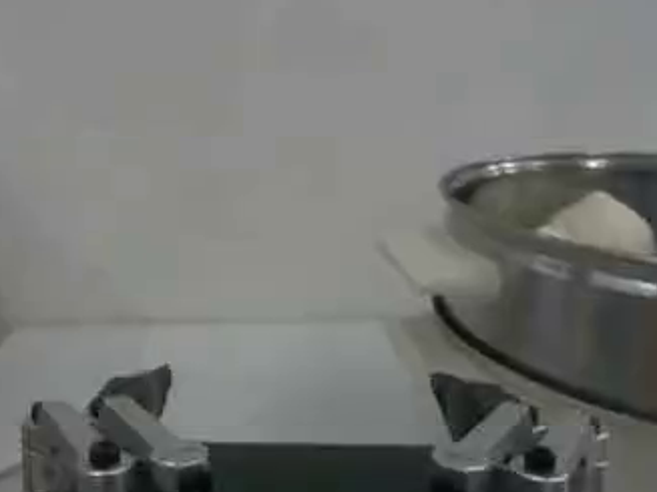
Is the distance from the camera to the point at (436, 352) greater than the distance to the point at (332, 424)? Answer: No.
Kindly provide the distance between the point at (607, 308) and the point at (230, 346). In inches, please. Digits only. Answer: 18.2
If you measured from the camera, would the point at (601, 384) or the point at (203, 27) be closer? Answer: point at (601, 384)
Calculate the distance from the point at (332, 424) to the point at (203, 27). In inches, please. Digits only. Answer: 15.7
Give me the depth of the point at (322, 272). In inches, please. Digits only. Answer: 29.2
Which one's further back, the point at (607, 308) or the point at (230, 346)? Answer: point at (230, 346)
